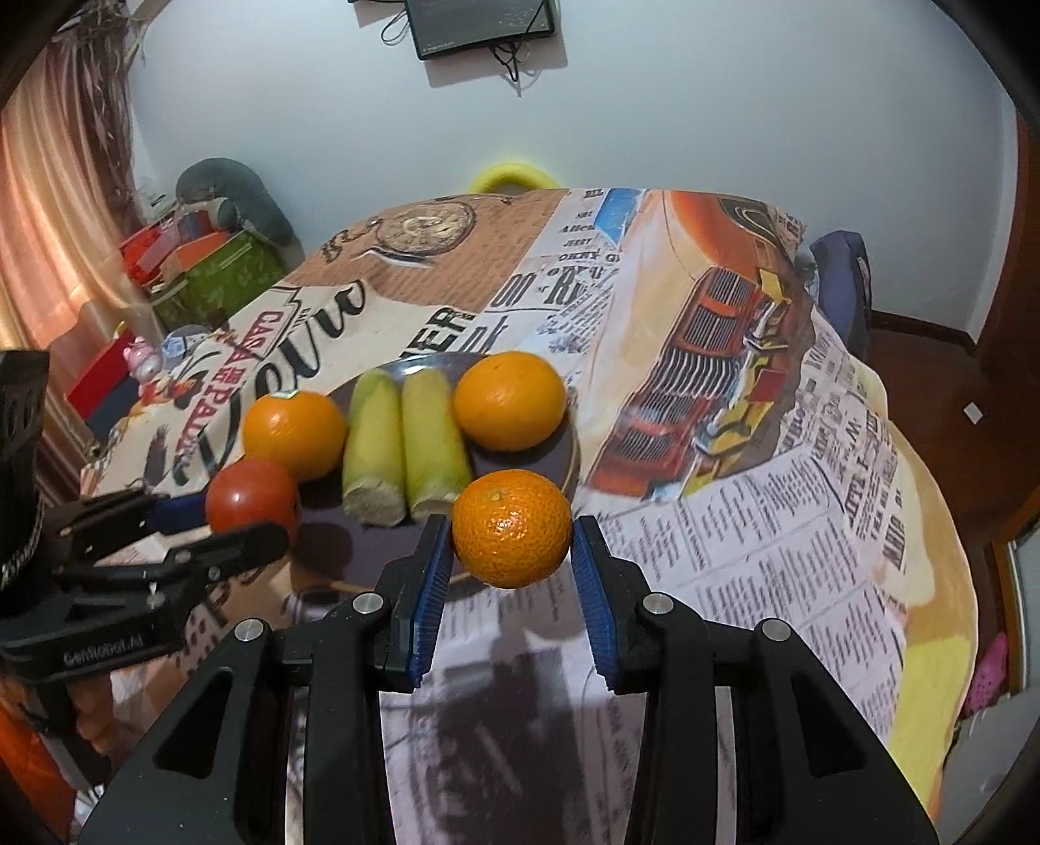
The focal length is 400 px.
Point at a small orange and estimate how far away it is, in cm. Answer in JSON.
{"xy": [511, 520], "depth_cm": 11.0}
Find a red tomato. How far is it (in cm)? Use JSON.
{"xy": [251, 491], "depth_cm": 14.3}
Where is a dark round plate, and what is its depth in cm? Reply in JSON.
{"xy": [341, 550], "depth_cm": 20.5}
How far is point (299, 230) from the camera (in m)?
1.301
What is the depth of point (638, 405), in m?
0.244
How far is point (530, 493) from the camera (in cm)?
11.5
